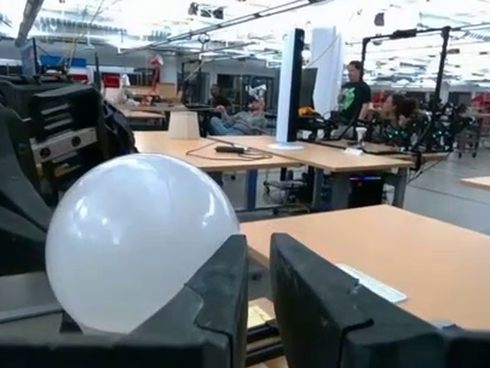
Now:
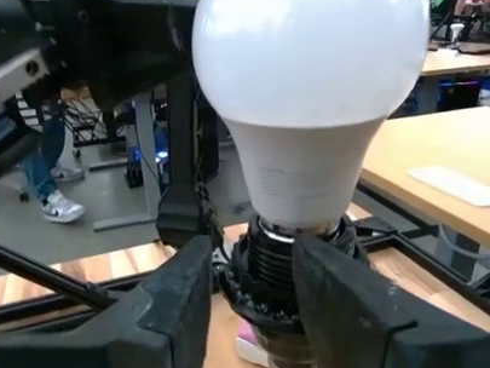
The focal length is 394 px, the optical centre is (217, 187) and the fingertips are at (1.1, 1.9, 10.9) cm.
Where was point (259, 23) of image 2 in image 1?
[104, 234]
